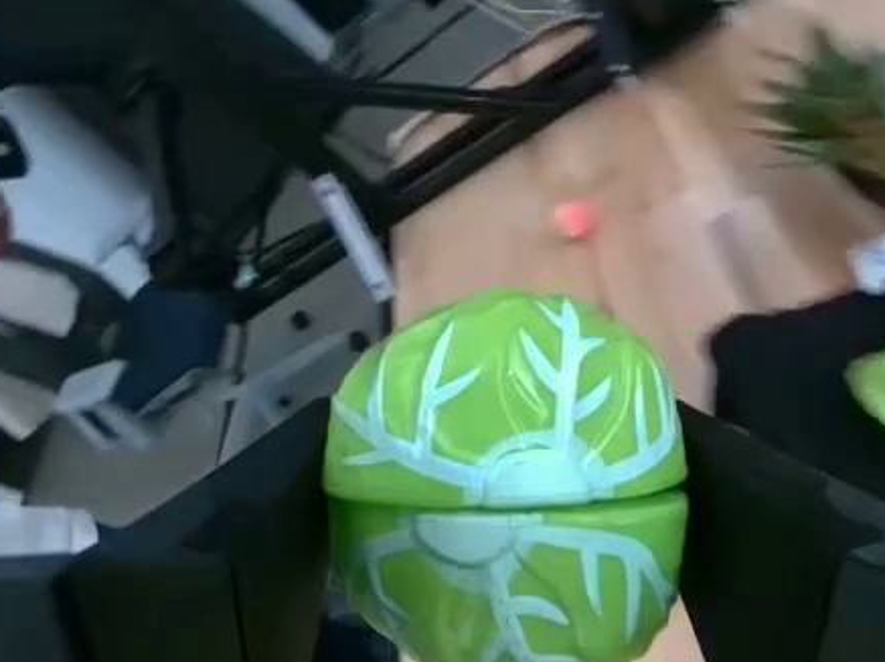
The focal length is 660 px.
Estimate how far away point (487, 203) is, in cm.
69.3
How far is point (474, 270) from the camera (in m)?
0.651
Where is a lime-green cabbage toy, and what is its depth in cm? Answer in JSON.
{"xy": [509, 462], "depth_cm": 7.6}
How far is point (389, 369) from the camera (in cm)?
8.4
